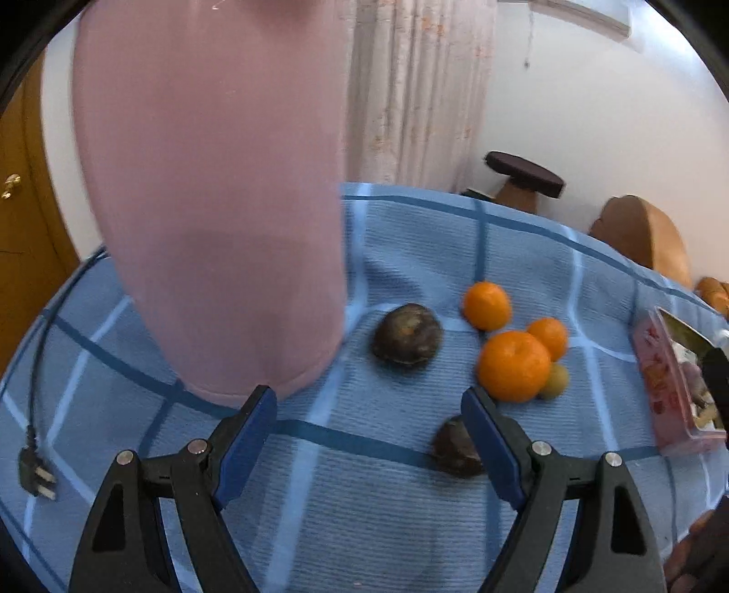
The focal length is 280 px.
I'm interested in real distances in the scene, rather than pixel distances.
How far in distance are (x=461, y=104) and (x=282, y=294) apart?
2106 millimetres

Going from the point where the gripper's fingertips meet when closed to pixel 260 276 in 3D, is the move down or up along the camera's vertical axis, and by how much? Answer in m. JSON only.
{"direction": "up", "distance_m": 0.049}

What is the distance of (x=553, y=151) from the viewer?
162.7 cm

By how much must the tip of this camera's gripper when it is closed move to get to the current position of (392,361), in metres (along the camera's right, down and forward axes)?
(0.015, -0.007, 0.036)

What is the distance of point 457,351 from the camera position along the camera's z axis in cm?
18.6

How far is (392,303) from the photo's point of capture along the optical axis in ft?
0.68

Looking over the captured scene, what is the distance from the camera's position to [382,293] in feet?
0.70

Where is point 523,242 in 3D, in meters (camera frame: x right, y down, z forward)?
(0.137, -0.063, 0.213)

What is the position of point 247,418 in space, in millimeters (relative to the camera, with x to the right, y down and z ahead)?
(-42, 36, 87)

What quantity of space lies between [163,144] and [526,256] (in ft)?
0.83

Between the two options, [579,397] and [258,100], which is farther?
[579,397]

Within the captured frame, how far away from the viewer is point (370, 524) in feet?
0.35

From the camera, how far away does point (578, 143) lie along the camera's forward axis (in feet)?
4.70

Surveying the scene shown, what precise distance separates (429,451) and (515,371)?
66 millimetres

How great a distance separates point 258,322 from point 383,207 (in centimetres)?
14.7

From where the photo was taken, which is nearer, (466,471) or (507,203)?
(466,471)

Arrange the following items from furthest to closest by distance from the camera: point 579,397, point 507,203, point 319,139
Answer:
point 507,203
point 579,397
point 319,139

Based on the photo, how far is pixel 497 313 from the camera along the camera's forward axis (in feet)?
0.61

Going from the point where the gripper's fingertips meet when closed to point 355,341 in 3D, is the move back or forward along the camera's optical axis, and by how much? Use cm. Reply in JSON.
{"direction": "forward", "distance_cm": 5.3}

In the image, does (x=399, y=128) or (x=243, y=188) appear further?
(x=399, y=128)

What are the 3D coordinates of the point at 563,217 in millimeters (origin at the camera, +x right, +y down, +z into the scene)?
(1727, -845, 1905)

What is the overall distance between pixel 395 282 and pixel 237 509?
0.603 feet

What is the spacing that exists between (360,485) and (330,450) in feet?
0.08

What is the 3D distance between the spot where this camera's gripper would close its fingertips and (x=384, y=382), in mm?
37

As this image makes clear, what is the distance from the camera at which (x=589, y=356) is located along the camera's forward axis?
17.7cm

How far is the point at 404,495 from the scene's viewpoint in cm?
11.8

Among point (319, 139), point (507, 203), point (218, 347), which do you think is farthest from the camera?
point (507, 203)
